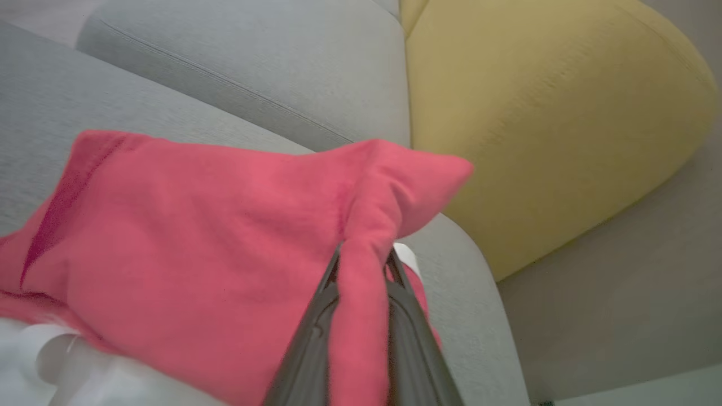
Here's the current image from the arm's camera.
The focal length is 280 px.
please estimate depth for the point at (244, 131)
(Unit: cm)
29.5 centimeters
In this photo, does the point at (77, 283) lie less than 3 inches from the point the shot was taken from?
no
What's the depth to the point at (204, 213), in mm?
125 millimeters
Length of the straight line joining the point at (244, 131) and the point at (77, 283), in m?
0.221 meters
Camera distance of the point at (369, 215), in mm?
87 millimeters
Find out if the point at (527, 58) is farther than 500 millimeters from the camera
no
